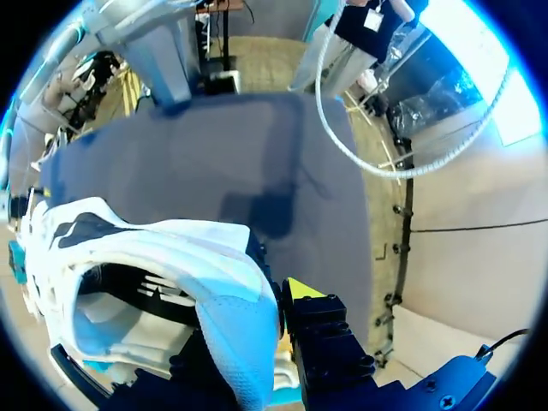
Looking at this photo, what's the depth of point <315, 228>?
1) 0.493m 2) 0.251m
1

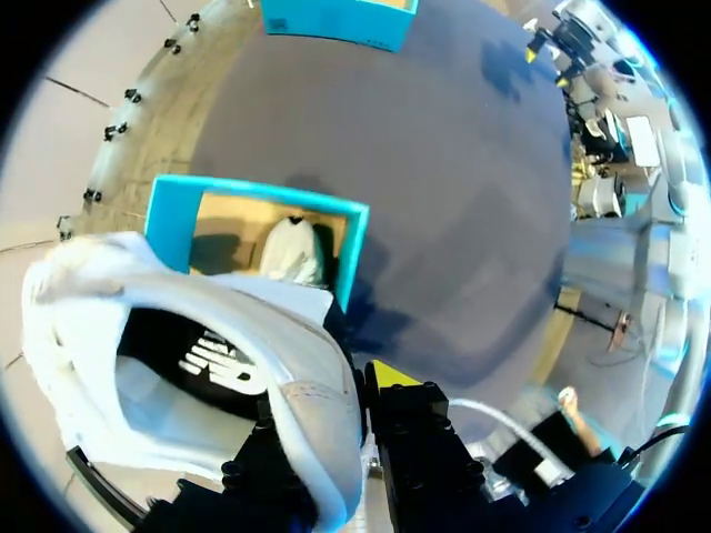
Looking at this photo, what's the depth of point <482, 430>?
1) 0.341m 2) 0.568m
2

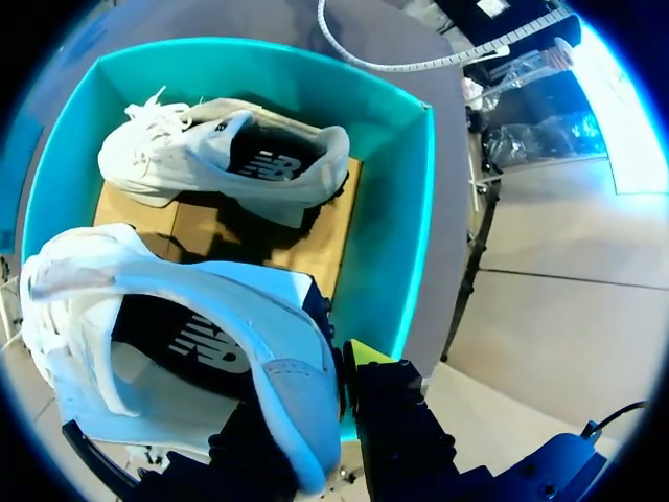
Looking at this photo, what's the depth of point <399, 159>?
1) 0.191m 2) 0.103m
1

